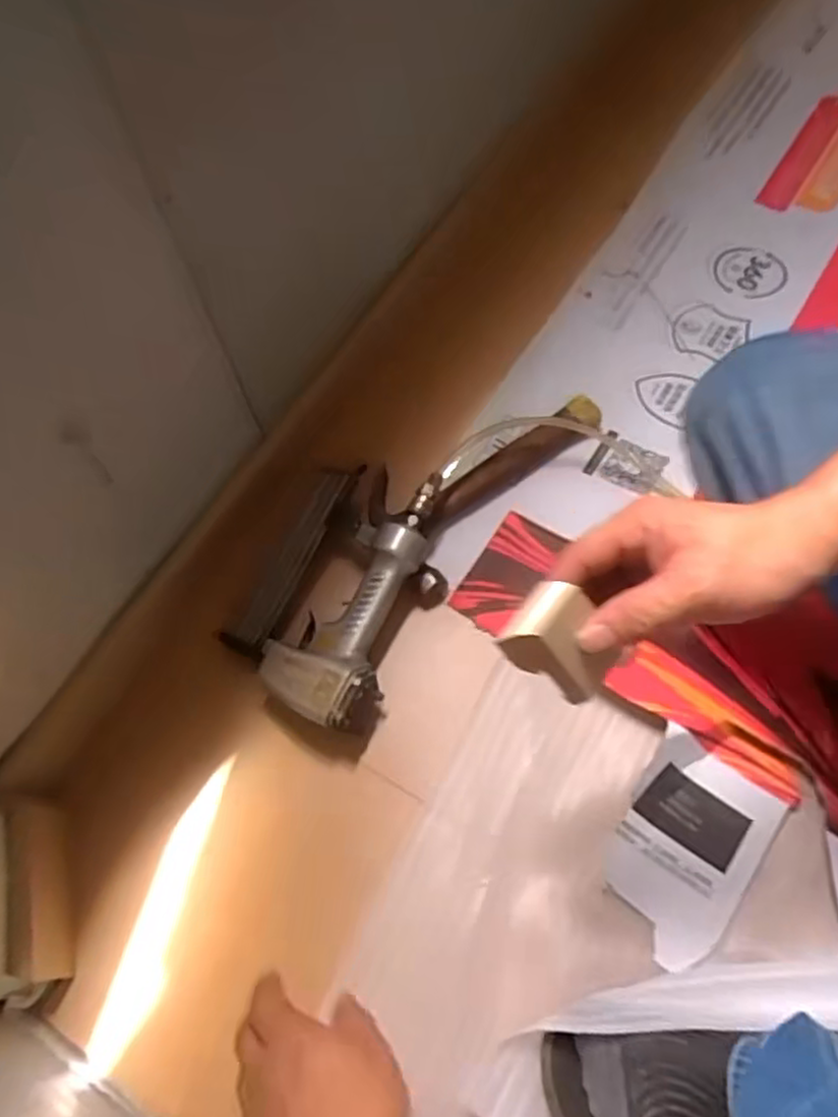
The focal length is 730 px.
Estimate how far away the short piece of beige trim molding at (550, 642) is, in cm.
39.4
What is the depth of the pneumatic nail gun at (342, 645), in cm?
71.9
